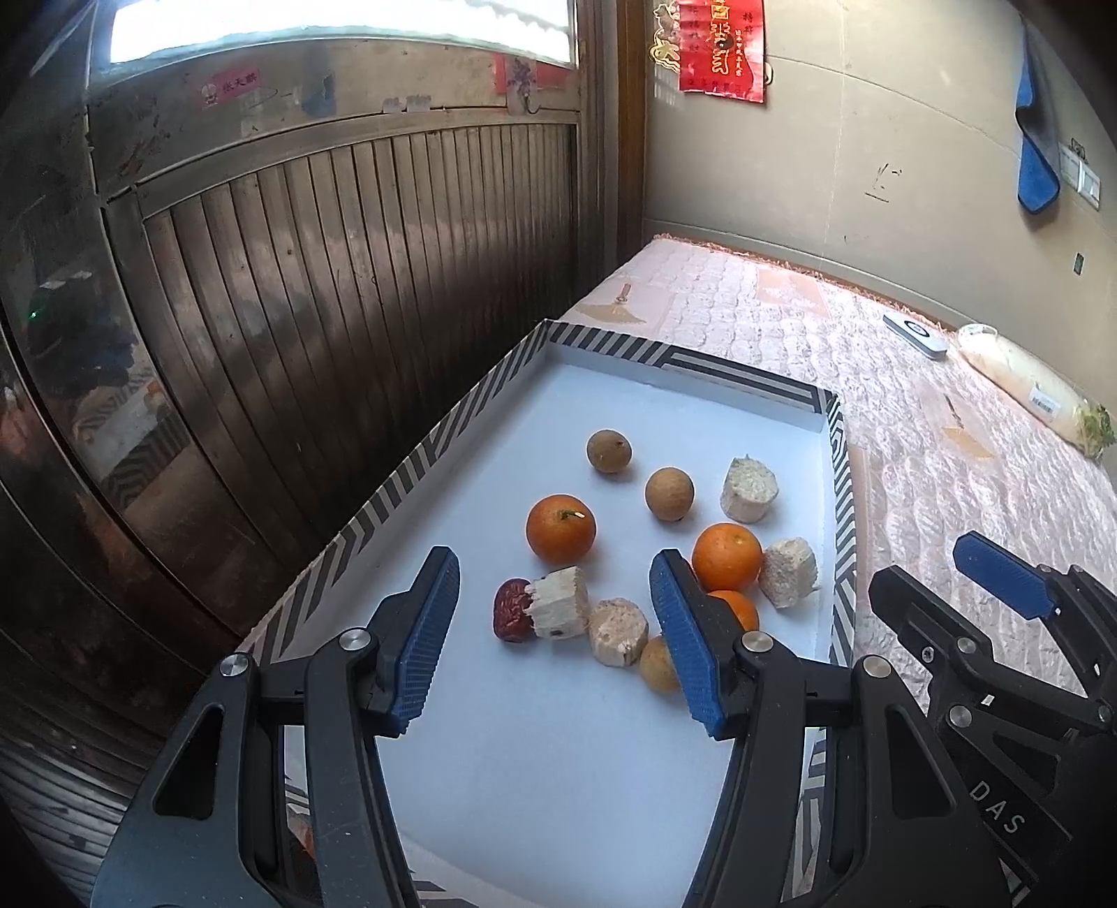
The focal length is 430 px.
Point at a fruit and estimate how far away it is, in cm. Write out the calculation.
Position in the image: (560, 528)
Edges: (534, 504), (586, 555)
Apparent span = √((586 - 534)² + (555 - 504)²) = 73 px
Physical span ≈ 3.3 cm
Depth = focal length · physical span / apparent span = 430 · 3.3 / 73 = 19.4 cm
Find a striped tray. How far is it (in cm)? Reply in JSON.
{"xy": [433, 455], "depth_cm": 22.9}
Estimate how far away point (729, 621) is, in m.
0.08
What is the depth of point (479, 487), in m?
0.24
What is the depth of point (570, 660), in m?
0.17
